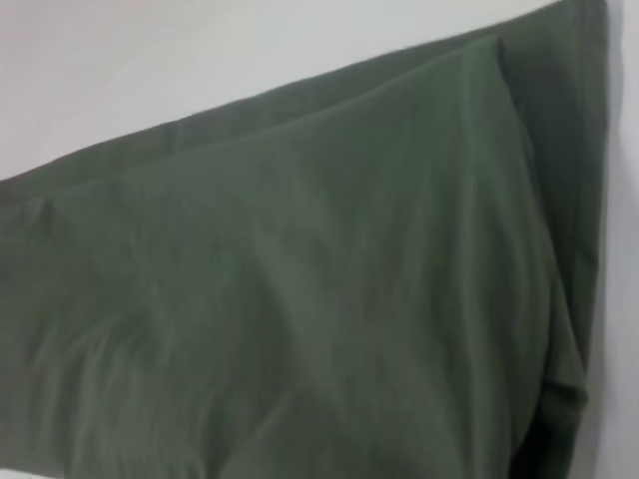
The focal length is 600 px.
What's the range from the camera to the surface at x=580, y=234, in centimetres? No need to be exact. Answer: 23
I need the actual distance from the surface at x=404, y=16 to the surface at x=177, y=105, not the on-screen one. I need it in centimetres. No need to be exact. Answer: 17
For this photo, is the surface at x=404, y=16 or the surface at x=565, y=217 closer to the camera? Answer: surface at x=565, y=217
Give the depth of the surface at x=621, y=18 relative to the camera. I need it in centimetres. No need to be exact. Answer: 25
